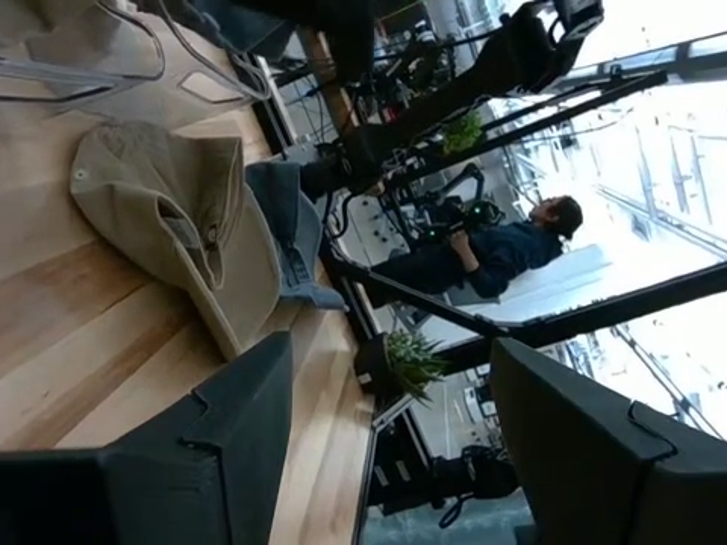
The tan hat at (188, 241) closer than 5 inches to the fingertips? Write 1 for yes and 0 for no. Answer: 0
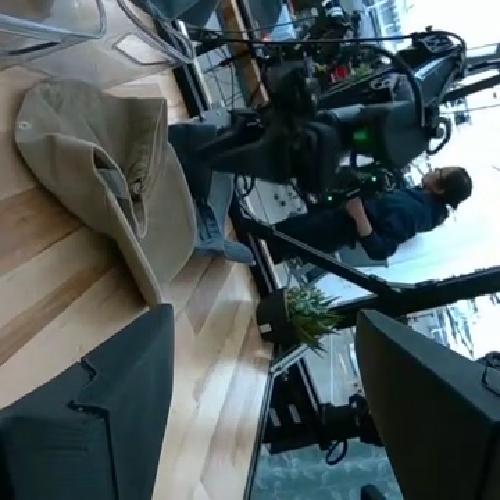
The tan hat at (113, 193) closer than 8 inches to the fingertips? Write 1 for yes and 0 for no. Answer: 0
